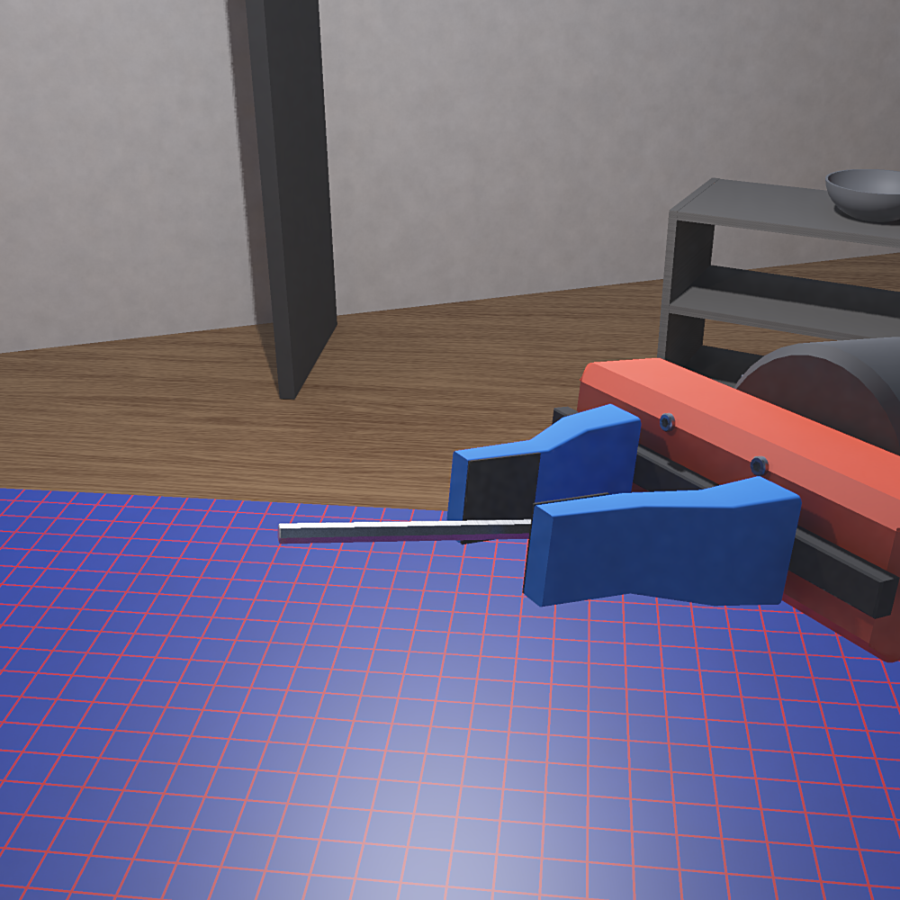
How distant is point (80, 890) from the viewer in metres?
0.485

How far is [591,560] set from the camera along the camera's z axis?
244 mm

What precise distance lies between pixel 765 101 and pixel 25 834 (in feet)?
10.489

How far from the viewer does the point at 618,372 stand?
0.323 metres

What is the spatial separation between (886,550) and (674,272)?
4.586 ft

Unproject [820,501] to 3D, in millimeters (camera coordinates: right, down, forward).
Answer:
(84, 12, 254)

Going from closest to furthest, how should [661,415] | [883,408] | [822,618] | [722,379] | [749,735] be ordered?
[822,618] → [883,408] → [661,415] → [749,735] → [722,379]

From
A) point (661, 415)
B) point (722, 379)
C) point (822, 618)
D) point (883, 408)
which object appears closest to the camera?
point (822, 618)

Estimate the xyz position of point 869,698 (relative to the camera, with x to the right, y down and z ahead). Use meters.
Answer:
(0.223, 0.132, 0.592)

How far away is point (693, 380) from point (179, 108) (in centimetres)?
271.6

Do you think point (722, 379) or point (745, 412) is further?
point (722, 379)

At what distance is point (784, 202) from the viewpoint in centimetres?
157.6

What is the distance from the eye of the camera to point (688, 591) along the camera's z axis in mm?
252

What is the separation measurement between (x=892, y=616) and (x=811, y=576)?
0.74 inches

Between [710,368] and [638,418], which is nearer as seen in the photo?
[638,418]

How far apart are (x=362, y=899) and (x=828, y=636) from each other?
31.4 cm

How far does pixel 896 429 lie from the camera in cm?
27.7

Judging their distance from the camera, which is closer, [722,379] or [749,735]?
[749,735]

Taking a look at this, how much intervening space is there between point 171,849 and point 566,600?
1.100 ft

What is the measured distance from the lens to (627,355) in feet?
9.464

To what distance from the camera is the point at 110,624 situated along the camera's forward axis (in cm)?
65.7

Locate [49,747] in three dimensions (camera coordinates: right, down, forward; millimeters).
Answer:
(-203, 150, 564)

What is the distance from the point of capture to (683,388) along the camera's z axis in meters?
0.312
